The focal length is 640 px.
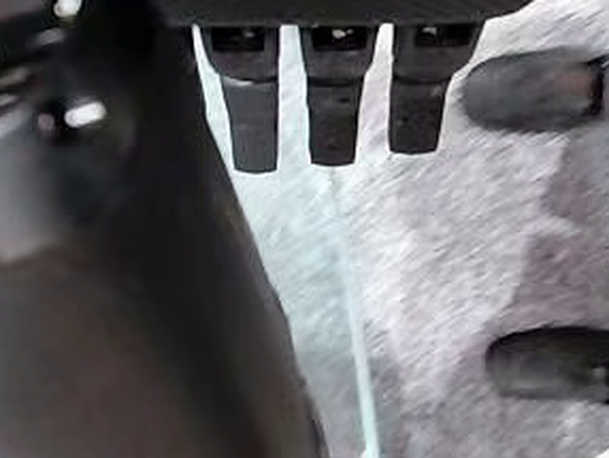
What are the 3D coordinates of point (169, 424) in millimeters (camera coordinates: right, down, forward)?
(-16, 23, 77)

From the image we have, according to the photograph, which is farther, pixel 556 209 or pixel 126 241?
pixel 556 209

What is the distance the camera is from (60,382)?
2.75 inches

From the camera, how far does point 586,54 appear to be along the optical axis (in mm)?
569

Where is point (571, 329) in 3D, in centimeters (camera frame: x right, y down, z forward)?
(25.3, 9.4, 62.5)

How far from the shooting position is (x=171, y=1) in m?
0.069

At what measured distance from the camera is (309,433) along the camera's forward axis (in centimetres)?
10.3

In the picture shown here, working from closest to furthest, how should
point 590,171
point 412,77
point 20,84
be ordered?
1. point 20,84
2. point 412,77
3. point 590,171

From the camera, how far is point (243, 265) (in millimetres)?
81

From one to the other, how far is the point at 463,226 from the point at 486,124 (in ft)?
0.335

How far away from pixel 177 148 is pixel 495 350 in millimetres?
613

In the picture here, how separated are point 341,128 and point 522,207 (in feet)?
1.582

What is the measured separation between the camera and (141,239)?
64 mm

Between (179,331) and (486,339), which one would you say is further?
(486,339)

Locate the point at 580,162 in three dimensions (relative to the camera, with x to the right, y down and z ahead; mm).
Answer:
(250, -61, 593)

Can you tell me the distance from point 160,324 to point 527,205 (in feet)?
1.922

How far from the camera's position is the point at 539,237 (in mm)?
613

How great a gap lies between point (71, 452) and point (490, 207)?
58.0 centimetres

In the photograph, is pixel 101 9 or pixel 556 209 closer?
pixel 101 9

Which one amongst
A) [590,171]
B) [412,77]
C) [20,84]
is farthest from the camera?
[590,171]

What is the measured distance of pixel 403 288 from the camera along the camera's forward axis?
0.647 meters

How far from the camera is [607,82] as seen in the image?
0.551 meters

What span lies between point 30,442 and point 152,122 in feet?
0.140
